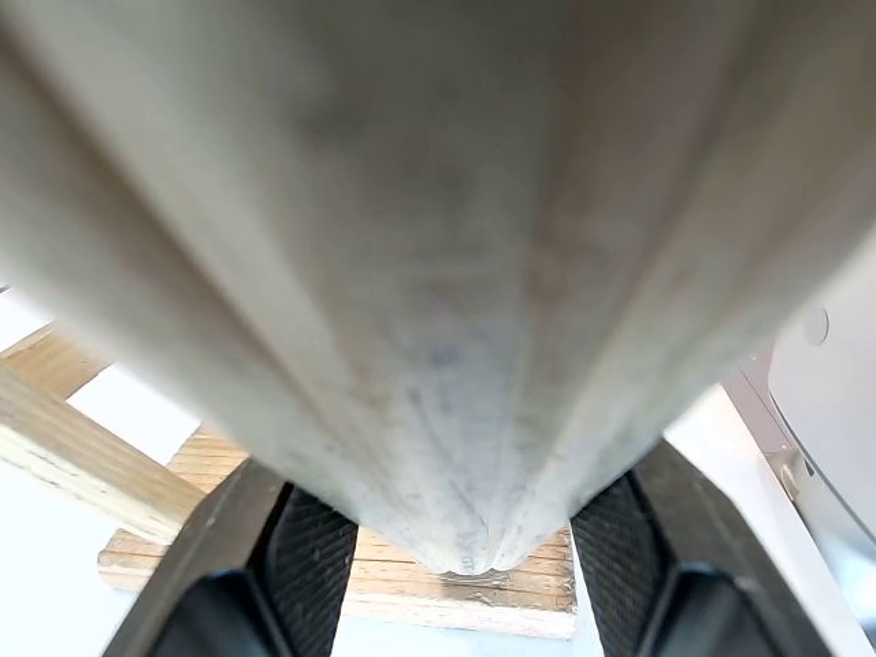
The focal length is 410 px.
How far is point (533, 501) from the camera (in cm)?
7.0
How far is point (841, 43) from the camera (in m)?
0.032
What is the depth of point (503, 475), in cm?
6.4
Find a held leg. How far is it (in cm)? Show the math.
Pixel: (438, 274)
Edges: (17, 286), (819, 286)
Size in pixels = 819 - 17 = 802 px
True size: about 8.8 cm
Depth = focal length * true size / size in pixels = 410 * 8.8 / 802 = 4.5 cm
